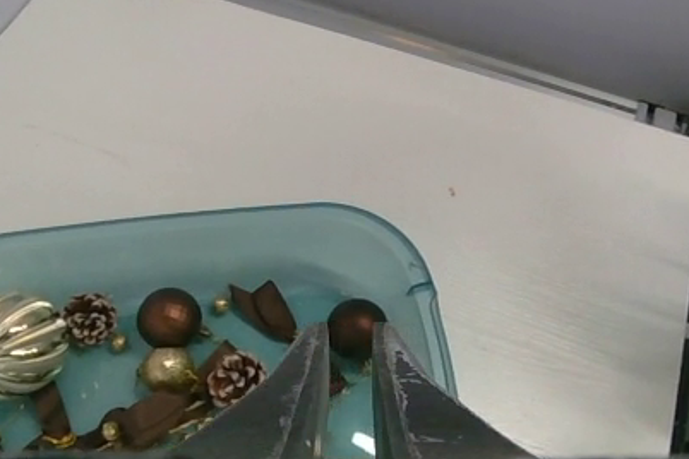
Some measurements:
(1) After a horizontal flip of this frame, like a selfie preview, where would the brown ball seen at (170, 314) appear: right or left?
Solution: right
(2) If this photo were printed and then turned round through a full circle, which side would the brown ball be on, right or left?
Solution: left
